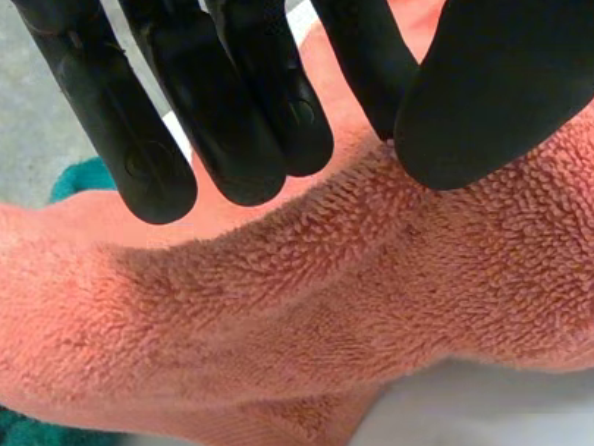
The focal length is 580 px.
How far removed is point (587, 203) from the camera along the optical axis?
121 mm

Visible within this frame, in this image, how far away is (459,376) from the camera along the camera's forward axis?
17.0cm

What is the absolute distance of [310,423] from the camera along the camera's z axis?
0.17 meters

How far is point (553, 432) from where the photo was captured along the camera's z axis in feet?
0.47

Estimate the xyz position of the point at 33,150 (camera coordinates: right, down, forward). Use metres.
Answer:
(-0.282, -0.078, 0.618)

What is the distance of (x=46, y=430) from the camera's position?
0.23 metres

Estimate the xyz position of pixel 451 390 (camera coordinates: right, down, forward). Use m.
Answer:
(0.045, 0.049, 0.168)

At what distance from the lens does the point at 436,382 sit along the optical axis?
17.3 centimetres

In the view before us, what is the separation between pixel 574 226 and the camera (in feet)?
0.40

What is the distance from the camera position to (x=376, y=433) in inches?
6.76

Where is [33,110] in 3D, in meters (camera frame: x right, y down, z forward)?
(-0.279, -0.119, 0.611)

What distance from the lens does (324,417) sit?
171 mm
